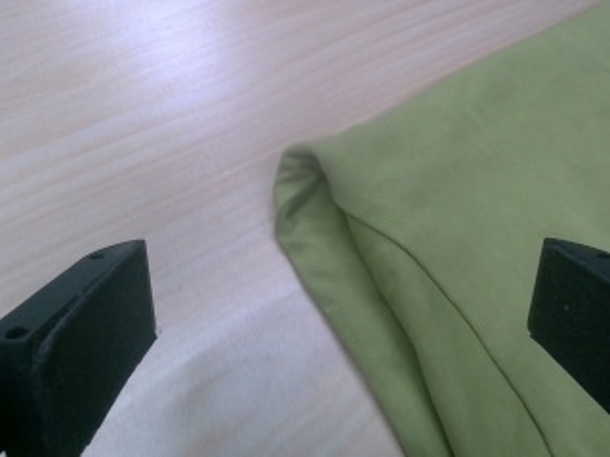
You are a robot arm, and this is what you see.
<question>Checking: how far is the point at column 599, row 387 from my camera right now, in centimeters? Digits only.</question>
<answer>7.5</answer>
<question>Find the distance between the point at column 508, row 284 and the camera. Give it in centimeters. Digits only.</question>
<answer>15.7</answer>
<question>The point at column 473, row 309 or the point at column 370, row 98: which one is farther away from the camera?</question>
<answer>point at column 370, row 98</answer>
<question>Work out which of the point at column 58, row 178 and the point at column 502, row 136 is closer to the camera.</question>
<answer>point at column 58, row 178</answer>
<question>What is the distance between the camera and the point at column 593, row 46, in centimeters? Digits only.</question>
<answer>22.9</answer>
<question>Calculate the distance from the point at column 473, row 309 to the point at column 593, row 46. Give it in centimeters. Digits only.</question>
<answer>18.1</answer>
